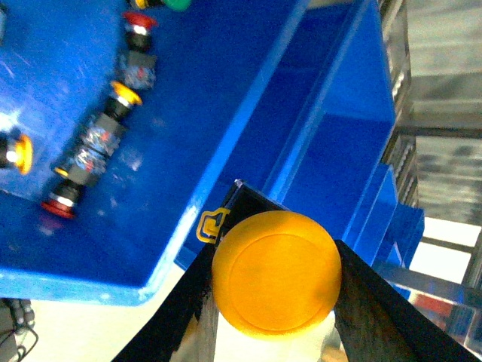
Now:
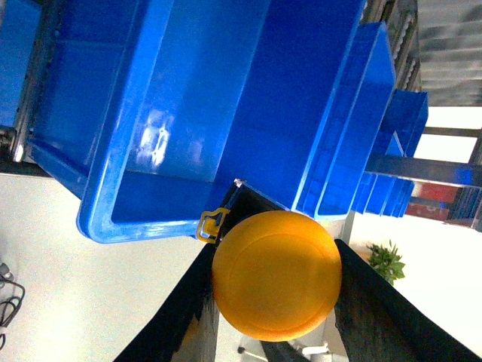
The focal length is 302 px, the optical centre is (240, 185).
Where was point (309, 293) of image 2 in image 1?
moved
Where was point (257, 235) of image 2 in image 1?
moved
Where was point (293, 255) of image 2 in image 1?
moved
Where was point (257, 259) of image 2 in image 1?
moved
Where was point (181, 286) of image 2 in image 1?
on the gripper
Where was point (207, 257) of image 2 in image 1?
on the gripper
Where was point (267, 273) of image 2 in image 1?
moved
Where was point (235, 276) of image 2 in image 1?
moved
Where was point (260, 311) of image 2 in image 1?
moved
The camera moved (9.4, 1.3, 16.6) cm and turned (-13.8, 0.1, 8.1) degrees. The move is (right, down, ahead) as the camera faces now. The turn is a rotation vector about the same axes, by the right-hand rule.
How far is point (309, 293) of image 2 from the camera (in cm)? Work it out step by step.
Match in image 1: it moved, so can't triangulate
Depth by eye ~ 7.9 cm
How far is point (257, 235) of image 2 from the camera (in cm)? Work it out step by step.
Match in image 1: it moved, so can't triangulate
Depth by eye ~ 7.9 cm
